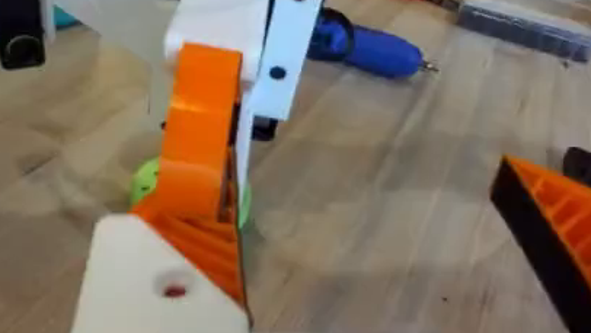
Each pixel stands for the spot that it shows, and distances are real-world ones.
Question: What's the straight distance from the point at (111,246) over to the point at (581,229)?
Answer: 4.7 inches

Question: Is the point at (86,320) nearer to the point the photo was taken from than the point at (581,229)?
Answer: yes

Question: Report the depth value at the point at (511,185).
Answer: 6.7 inches

Question: Find which of the point at (274,31) and the point at (584,304) lies farther from the camera.
Answer: the point at (274,31)

Question: Measure the straight-line distance from the point at (86,320) to the point at (584,304).
Answer: 4.4 inches

Question: Need the farther of the point at (296,48) and the point at (111,246) from the camera.
Answer: the point at (296,48)

